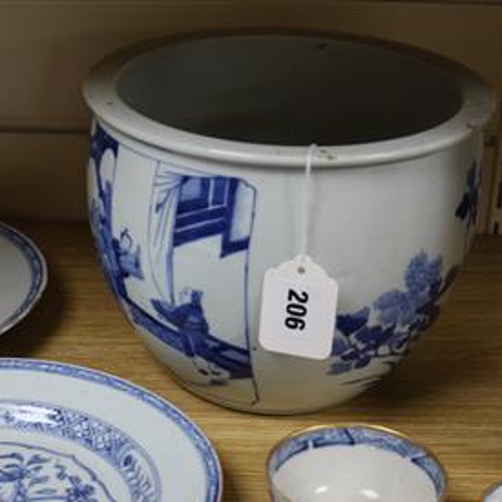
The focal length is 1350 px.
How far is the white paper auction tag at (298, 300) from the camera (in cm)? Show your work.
Edge pixels: (299, 255), (299, 358)
Actual span ~ 5.1 cm
Span in the image = 358 - 255 = 103 px
Distance from the camera = focal length * actual span / span in the image = 1350 * 5.1 / 103 = 66.8 cm
